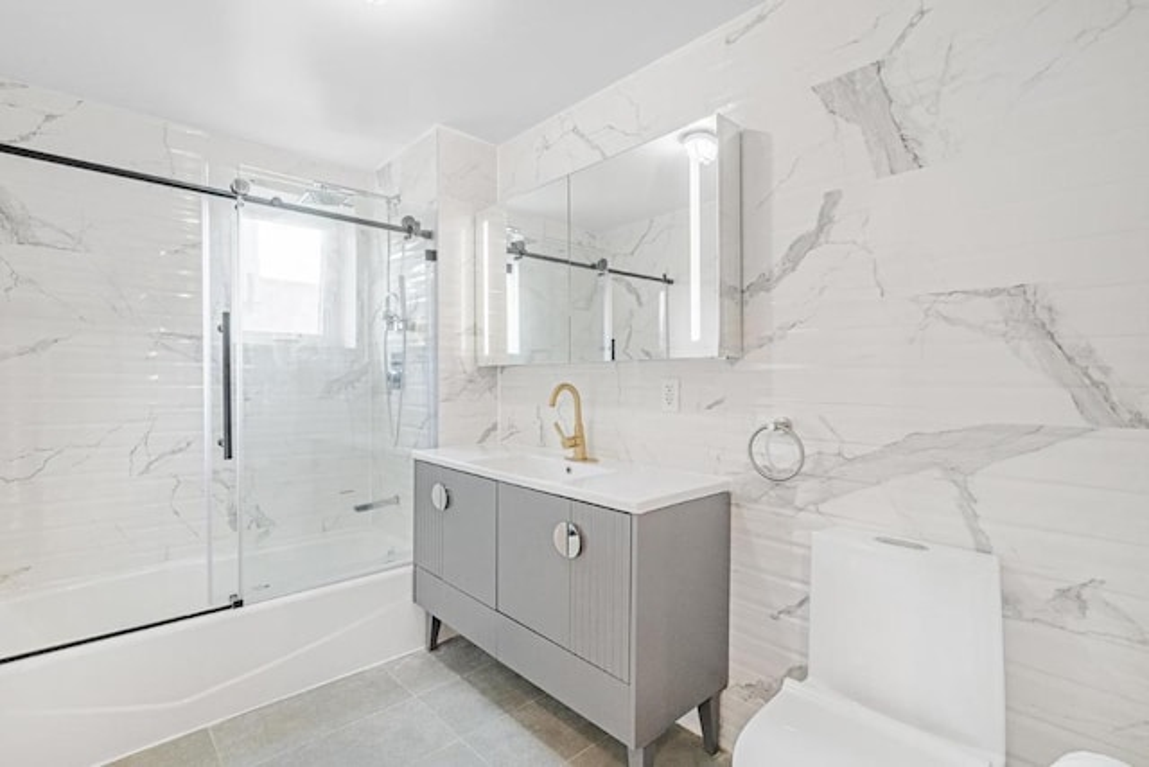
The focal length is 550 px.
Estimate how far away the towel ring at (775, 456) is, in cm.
163.4
